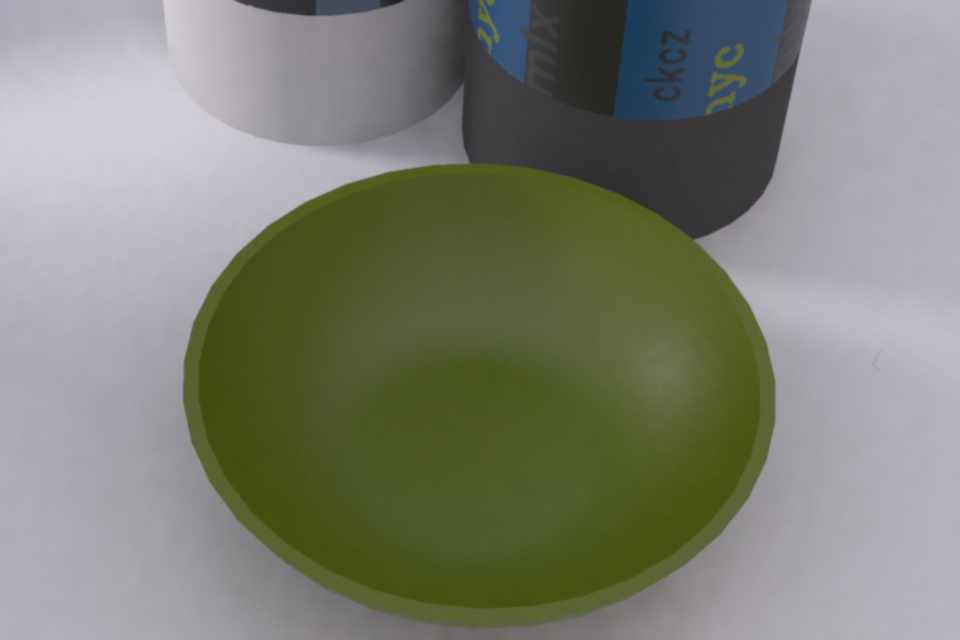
Give me the range from the camera to the point at (382, 383). Give it in centimetres. Its depth is about 42.2 centimeters.
Is the point at (958, 577) more distant from the camera than 20 centimeters? Write 1 for yes and 0 for no. 1
What's the range from the camera to the bowl near (479, 394) (centimetres)? Around 42.2 centimeters.
How far is the point at (323, 462) from where the picture was taken (centimetres)? About 40.8 centimeters from the camera.
What's the z-distance of the point at (251, 9) from the camera (centimetres)? Roughly 44.6 centimeters.
From this vantage point, how far off is the point at (20, 130) (centimetres)? Looks like 47.3 centimeters.
